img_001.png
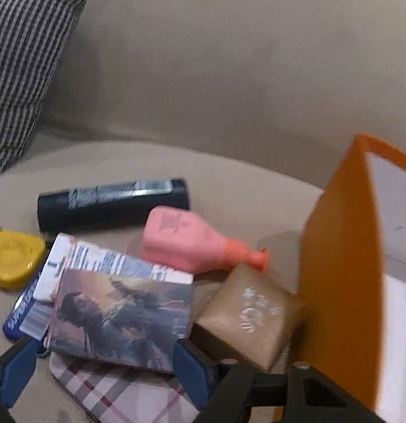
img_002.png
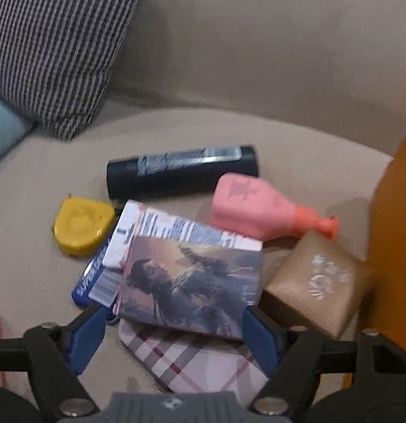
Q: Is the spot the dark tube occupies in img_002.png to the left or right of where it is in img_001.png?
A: Right.
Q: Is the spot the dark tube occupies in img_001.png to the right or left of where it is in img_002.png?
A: Left.
